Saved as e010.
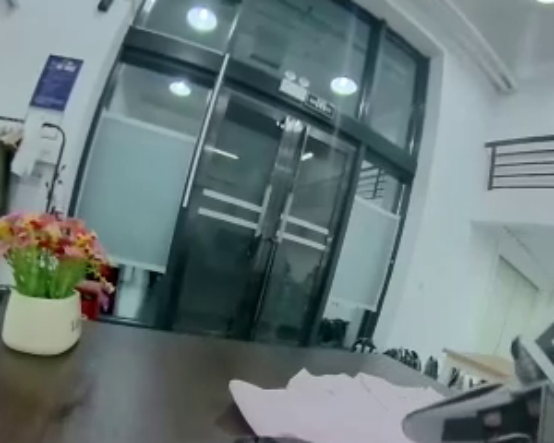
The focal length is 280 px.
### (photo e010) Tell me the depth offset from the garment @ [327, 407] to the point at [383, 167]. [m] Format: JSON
{"result_m": 3.09}

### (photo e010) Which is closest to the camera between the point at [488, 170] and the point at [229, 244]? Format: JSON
{"result": "point at [229, 244]"}

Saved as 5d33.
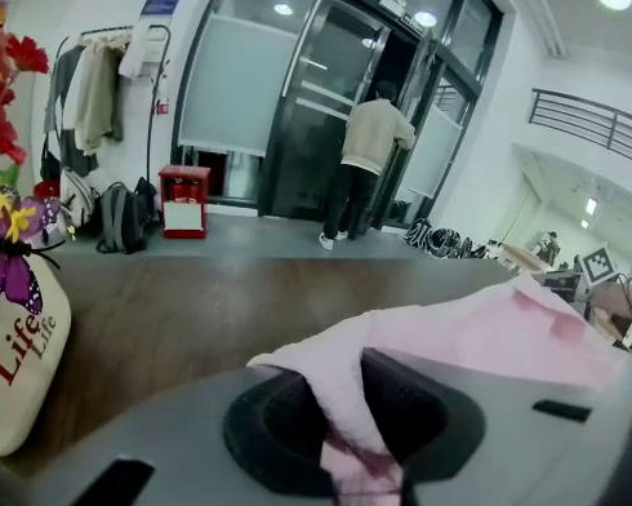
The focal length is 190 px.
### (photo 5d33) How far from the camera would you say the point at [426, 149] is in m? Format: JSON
{"result_m": 2.25}

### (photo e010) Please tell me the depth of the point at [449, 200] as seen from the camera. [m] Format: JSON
{"result_m": 3.48}

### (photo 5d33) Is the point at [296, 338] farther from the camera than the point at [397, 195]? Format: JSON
{"result": false}

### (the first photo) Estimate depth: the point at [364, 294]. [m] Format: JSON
{"result_m": 3.29}

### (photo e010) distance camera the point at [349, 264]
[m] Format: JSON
{"result_m": 3.18}

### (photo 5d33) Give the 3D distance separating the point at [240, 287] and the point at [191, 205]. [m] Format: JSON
{"result_m": 1.52}

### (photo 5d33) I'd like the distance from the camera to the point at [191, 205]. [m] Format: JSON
{"result_m": 1.36}

